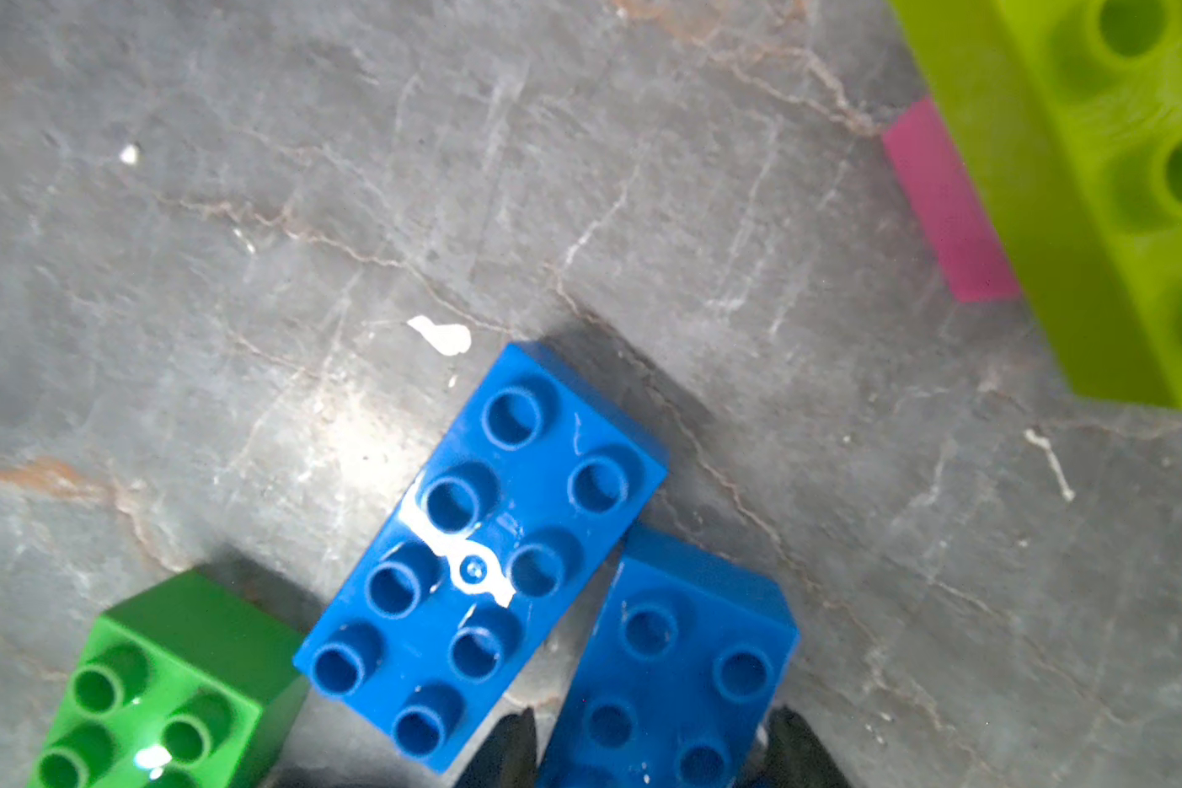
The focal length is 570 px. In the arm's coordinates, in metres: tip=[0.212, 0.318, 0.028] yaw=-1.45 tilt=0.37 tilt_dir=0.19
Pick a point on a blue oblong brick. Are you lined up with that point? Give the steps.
Blue oblong brick: at (676, 613)
Where the gripper would land: (659, 742)
Offset right in the picture: about 0.003 m
Offset up in the picture: about 0.023 m
Picture right, in the arm's axes = (cos(yaw), sin(yaw)) = (cos(-1.45), sin(-1.45)) = (0.121, -0.993)
Picture up, in the arm's axes = (-sin(yaw), cos(yaw)) = (0.993, 0.121)
Move = offset right * picture right + offset up * picture up = 0.003 * (0.121, -0.993) + 0.023 * (0.993, 0.121) = (0.023, 0.000) m
Target = tip + move = (0.212, 0.318) + (0.023, 0.000) = (0.235, 0.318) m
Distance to move = sqrt(0.023^2 + 0.000^2) = 0.023 m
Lined up (within 0.02 m)? 0.023 >= 0.02, so no
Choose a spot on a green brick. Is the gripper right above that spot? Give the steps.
Green brick: at (122, 746)
Where the gripper would land: (659, 742)
Offset right in the picture: about -0.093 m
Offset up in the picture: about -0.003 m
Picture right, in the arm's axes = (cos(yaw), sin(yaw)) = (cos(-1.45), sin(-1.45)) = (0.121, -0.993)
Picture up, in the arm's axes = (-sin(yaw), cos(yaw)) = (0.993, 0.121)
Move = offset right * picture right + offset up * picture up = -0.093 * (0.121, -0.993) + (-0.003) * (0.993, 0.121) = (-0.014, 0.092) m
Target = tip + move = (0.212, 0.318) + (-0.014, 0.092) = (0.198, 0.410) m
Distance to move = sqrt((-0.014)^2 + 0.092^2) = 0.093 m
Lined up (within 0.02 m)? 0.093 >= 0.02, so no
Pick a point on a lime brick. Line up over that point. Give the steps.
Lime brick: at (1173, 158)
Where the gripper would land: (659, 742)
Offset right in the picture: about 0.058 m
Offset up in the picture: about 0.081 m
Picture right, in the arm's axes = (cos(yaw), sin(yaw)) = (cos(-1.45), sin(-1.45)) = (0.121, -0.993)
Picture up, in the arm's axes = (-sin(yaw), cos(yaw)) = (0.993, 0.121)
Move = offset right * picture right + offset up * picture up = 0.058 * (0.121, -0.993) + 0.081 * (0.993, 0.121) = (0.087, -0.048) m
Target = tip + move = (0.212, 0.318) + (0.087, -0.048) = (0.299, 0.270) m
Distance to move = sqrt(0.087^2 + (-0.048)^2) = 0.099 m
Lined up before the move (within 0.02 m)? 0.099 >= 0.02, so no
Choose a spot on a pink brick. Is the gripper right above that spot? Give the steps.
Pink brick: at (951, 203)
Where the gripper would land: (659, 742)
Offset right in the picture: about 0.046 m
Offset up in the picture: about 0.083 m
Picture right, in the arm's axes = (cos(yaw), sin(yaw)) = (cos(-1.45), sin(-1.45)) = (0.121, -0.993)
Picture up, in the arm's axes = (-sin(yaw), cos(yaw)) = (0.993, 0.121)
Move = offset right * picture right + offset up * picture up = 0.046 * (0.121, -0.993) + 0.083 * (0.993, 0.121) = (0.088, -0.036) m
Target = tip + move = (0.212, 0.318) + (0.088, -0.036) = (0.300, 0.282) m
Distance to move = sqrt(0.088^2 + (-0.036)^2) = 0.095 m
Lined up (within 0.02 m)? 0.095 >= 0.02, so no
